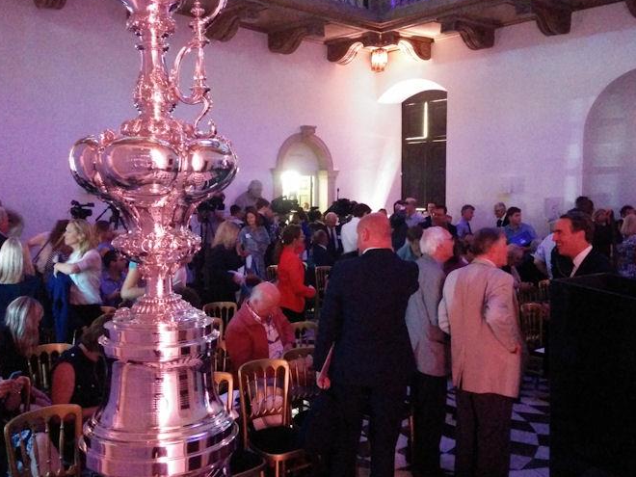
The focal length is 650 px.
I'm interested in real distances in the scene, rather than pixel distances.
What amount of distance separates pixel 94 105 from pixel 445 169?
6.91 meters

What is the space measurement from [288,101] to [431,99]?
330 cm

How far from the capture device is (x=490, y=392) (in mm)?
3599

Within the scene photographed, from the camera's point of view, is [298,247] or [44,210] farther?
[44,210]

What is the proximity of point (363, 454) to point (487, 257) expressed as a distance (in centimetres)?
196

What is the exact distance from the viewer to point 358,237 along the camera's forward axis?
344cm

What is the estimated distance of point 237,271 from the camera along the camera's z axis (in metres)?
6.84

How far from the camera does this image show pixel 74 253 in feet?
17.1

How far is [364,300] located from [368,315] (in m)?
0.08

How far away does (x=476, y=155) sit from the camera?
1223 cm

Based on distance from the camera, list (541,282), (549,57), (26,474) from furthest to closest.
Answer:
(549,57) → (541,282) → (26,474)

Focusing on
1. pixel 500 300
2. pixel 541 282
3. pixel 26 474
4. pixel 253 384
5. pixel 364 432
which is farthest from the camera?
pixel 541 282

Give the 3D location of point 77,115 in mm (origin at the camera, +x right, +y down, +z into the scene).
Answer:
(-3545, -1819, 9569)

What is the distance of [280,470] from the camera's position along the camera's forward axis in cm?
379

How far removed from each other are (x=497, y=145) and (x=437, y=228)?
27.0ft

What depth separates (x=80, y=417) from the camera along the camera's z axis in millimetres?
3085

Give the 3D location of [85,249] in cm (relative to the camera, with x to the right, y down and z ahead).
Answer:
(-186, 8, 520)

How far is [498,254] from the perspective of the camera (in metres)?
3.60

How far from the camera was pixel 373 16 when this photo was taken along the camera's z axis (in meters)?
11.6

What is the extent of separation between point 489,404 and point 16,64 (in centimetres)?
811

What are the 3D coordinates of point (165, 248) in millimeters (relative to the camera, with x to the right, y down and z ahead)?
(-212, 13, 904)

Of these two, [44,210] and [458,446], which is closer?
[458,446]

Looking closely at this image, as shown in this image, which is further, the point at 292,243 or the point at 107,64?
the point at 107,64
